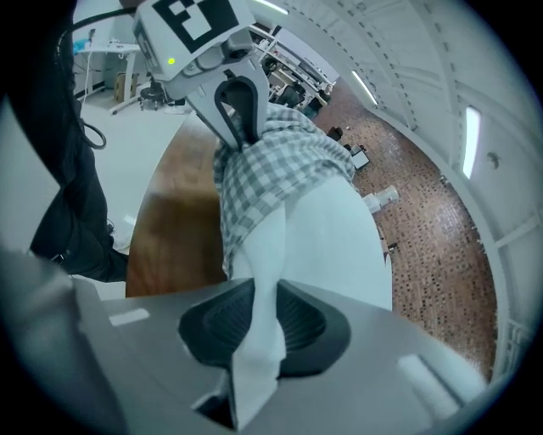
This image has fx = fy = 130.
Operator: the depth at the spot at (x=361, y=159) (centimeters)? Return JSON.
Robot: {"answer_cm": 277.8}
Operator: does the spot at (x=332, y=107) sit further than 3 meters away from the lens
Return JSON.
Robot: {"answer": true}
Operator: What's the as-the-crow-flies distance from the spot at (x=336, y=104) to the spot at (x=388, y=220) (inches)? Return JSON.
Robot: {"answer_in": 209.1}
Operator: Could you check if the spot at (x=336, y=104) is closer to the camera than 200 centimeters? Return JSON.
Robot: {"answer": false}
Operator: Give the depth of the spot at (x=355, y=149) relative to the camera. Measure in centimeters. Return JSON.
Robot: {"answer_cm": 286.0}
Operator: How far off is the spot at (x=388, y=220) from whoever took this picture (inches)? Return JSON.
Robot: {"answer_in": 84.1}
